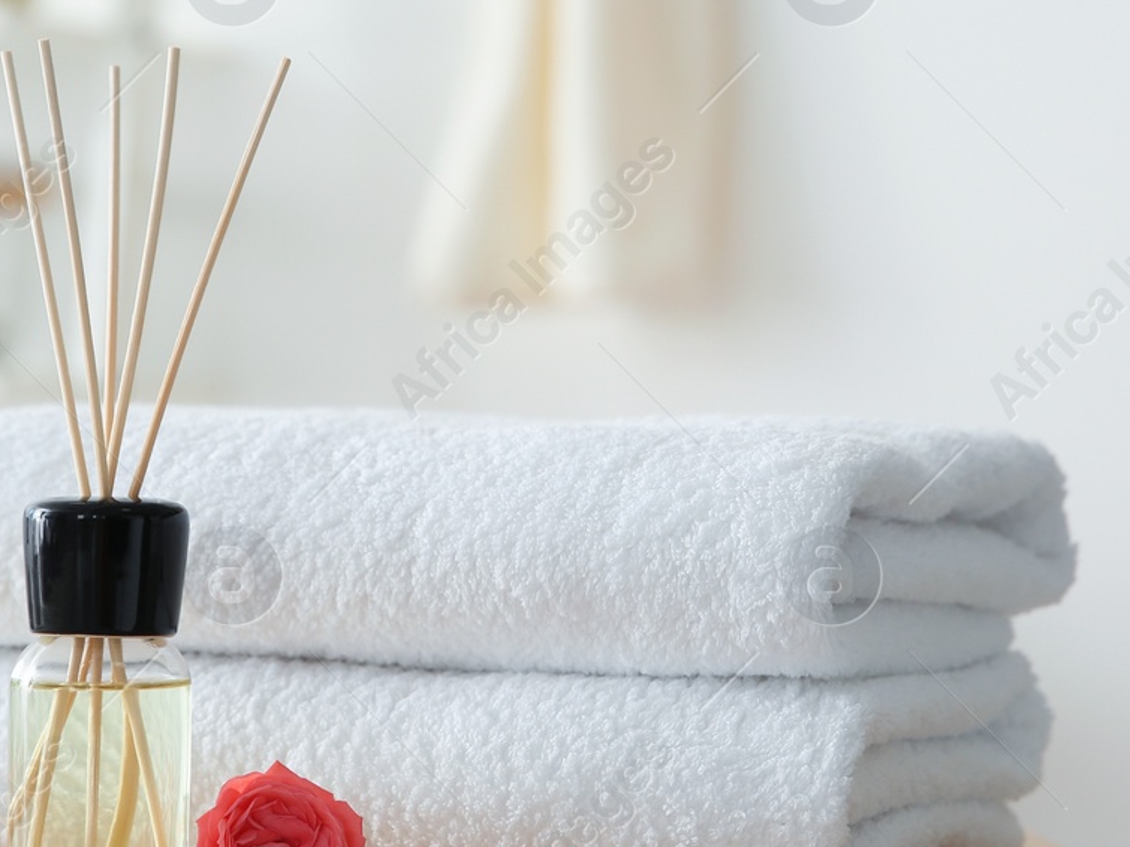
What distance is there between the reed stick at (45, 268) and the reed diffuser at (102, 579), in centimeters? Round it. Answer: 10 centimeters or so.
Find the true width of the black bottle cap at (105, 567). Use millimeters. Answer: Just about 39 millimeters.
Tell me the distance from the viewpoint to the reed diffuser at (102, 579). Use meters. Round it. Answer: Depth: 0.82 meters.
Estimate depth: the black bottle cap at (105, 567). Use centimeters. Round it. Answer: Its depth is about 82 centimeters.
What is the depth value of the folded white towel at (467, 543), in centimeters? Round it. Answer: Roughly 86 centimeters.
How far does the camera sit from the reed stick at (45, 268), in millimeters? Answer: 870 millimeters.
